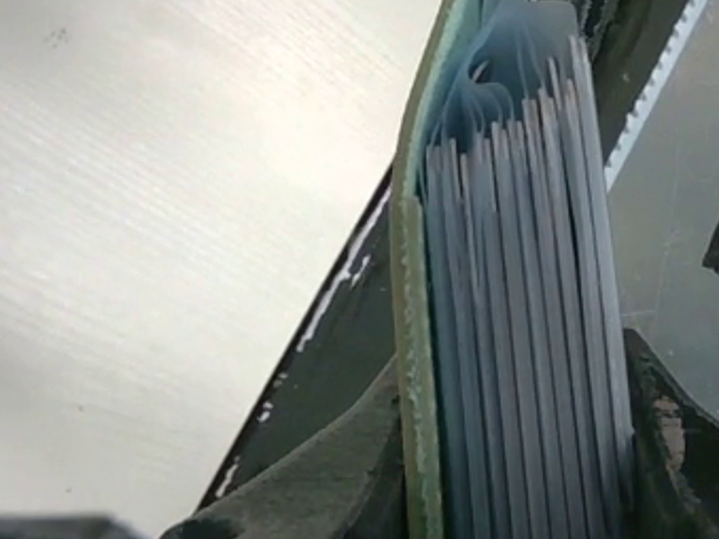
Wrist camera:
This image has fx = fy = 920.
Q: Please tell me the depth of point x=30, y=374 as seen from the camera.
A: 0.362 m
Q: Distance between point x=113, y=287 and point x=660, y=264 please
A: 0.316 m
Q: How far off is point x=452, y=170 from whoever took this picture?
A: 0.096 m
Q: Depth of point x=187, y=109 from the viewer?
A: 0.367 m
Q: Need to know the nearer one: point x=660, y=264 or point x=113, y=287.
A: Point x=113, y=287
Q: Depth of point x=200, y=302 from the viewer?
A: 0.390 m
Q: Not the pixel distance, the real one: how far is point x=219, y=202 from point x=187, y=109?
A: 0.039 m
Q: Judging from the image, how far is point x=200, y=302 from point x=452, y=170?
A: 0.303 m
